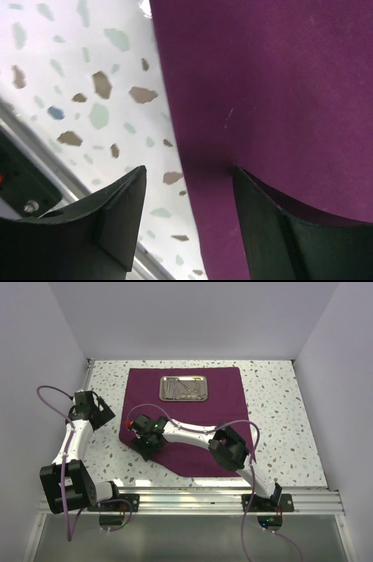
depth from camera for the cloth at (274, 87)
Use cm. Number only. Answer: 14.4
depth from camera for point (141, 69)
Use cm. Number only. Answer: 16.4
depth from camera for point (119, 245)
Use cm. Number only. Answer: 9.3
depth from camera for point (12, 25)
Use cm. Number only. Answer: 17.3
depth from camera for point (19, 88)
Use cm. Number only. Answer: 19.8
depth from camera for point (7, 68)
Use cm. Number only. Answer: 19.2
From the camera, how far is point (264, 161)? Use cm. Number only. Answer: 16.7
